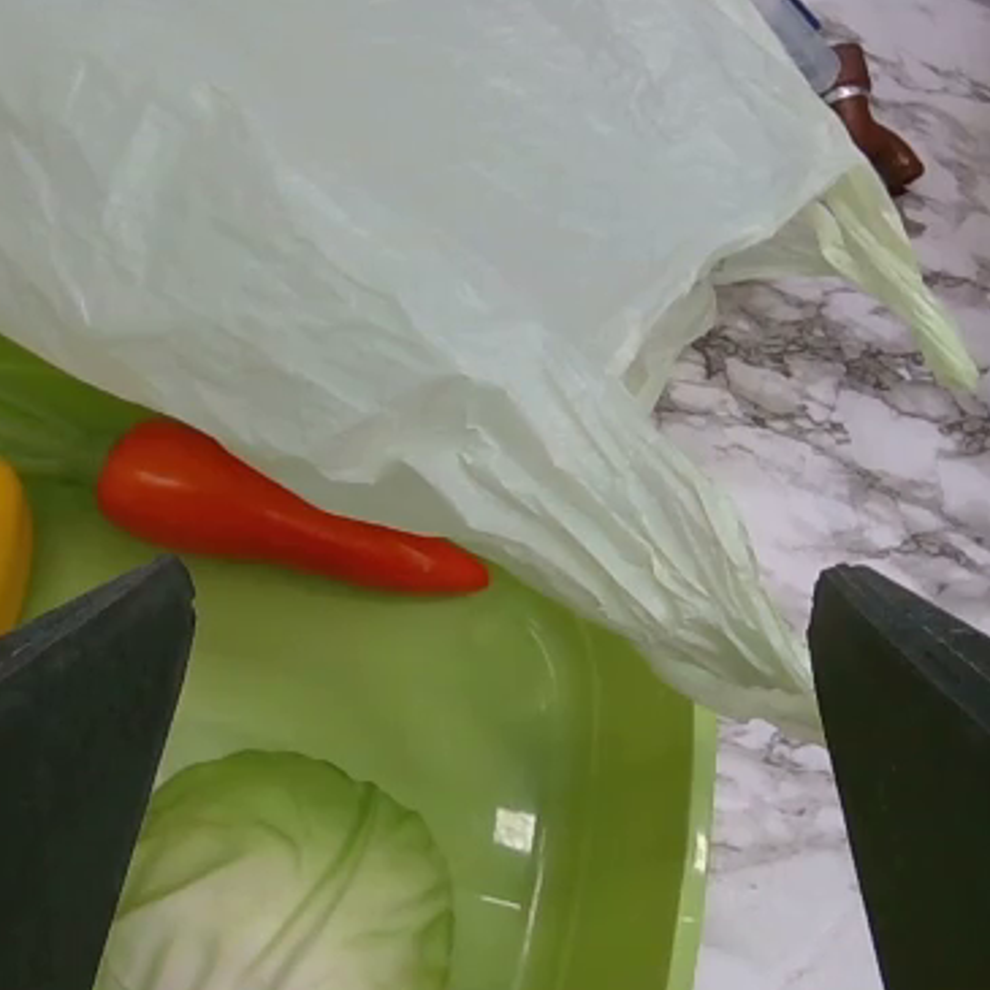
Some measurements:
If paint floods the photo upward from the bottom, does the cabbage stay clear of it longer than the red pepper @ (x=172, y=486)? no
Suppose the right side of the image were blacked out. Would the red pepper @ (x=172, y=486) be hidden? no
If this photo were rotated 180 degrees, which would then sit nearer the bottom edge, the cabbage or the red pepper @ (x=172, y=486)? the red pepper
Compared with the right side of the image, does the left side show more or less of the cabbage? more
